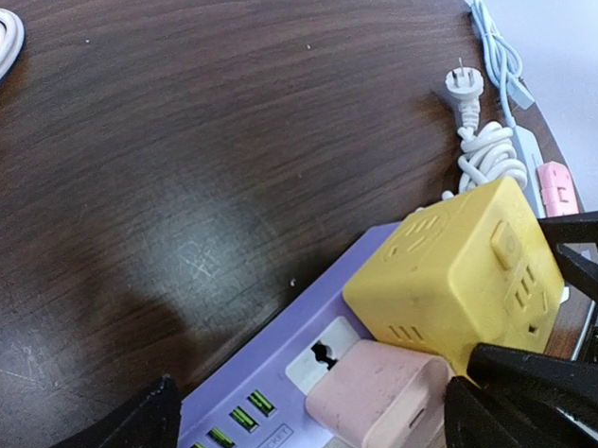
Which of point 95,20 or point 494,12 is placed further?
point 494,12

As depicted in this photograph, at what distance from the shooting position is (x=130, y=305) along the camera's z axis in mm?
128

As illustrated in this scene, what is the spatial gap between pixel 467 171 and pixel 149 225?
0.654 feet

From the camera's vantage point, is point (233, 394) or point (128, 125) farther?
point (128, 125)

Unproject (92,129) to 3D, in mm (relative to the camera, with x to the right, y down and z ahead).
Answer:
(-108, -50, 138)

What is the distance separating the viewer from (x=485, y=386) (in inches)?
2.87

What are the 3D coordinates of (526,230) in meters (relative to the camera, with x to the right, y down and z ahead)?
(0.082, 0.002, 0.094)

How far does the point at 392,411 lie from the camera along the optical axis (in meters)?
0.084

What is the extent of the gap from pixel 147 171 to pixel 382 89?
174 mm

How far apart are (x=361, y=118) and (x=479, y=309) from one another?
0.159 metres

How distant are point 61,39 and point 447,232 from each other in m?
0.234

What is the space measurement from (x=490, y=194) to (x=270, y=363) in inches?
4.00

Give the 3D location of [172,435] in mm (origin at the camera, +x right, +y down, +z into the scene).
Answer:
(-42, 69, 84)

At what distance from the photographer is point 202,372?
0.133 meters

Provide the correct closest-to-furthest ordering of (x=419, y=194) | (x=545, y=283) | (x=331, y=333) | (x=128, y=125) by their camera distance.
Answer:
(x=545, y=283)
(x=331, y=333)
(x=128, y=125)
(x=419, y=194)

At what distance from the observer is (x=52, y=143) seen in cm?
12.8

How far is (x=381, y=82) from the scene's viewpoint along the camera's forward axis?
22.2 cm

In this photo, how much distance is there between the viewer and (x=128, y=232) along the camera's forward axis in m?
0.135

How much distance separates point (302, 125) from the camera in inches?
7.27

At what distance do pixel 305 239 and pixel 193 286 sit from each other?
6.3 centimetres

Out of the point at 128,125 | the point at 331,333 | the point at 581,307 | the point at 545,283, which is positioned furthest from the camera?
the point at 581,307

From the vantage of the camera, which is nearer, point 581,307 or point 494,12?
point 581,307

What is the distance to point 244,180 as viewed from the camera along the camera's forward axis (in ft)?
0.536
